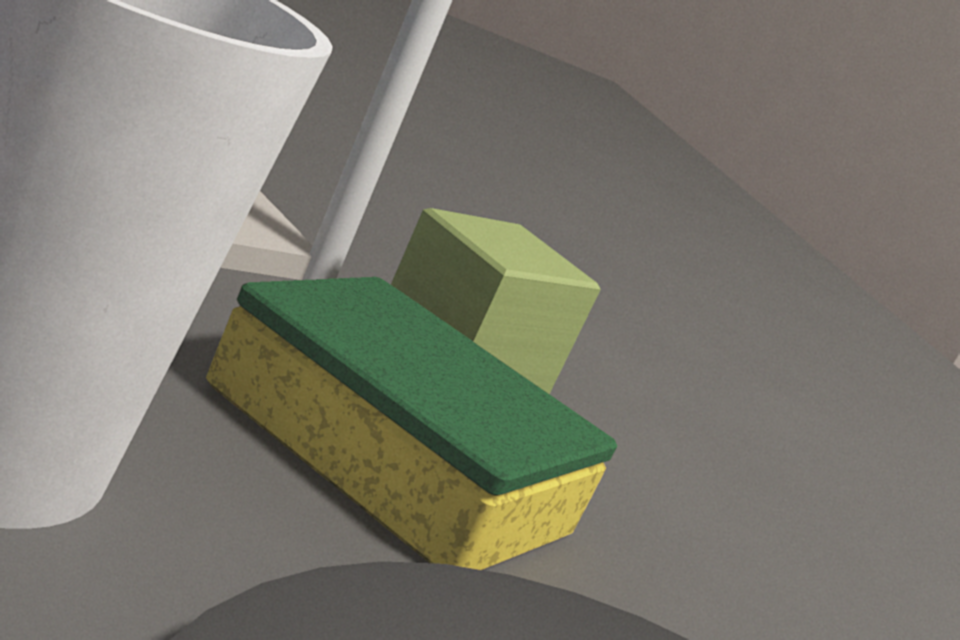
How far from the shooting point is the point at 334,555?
289 mm

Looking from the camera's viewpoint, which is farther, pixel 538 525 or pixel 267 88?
pixel 538 525

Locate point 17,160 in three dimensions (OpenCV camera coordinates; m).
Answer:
(-0.076, -0.026, 0.214)

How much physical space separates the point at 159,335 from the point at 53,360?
20 millimetres

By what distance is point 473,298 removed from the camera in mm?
393

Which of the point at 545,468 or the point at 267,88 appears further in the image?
the point at 545,468

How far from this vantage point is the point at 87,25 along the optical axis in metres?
0.204

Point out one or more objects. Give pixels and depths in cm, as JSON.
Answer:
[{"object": "cube", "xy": [498, 289], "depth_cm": 38.6}]

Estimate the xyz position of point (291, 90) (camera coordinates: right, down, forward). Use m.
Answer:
(-0.033, -0.041, 0.229)

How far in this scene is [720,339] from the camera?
0.589 meters

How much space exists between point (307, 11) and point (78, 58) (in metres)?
0.744

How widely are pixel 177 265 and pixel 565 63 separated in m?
1.082

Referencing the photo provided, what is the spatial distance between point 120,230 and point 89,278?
11 mm

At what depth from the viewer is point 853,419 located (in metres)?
0.561

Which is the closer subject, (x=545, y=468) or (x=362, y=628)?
(x=362, y=628)

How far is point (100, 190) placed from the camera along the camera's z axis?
21.7 centimetres

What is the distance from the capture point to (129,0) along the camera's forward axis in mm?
267

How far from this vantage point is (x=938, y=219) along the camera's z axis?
2.819 metres
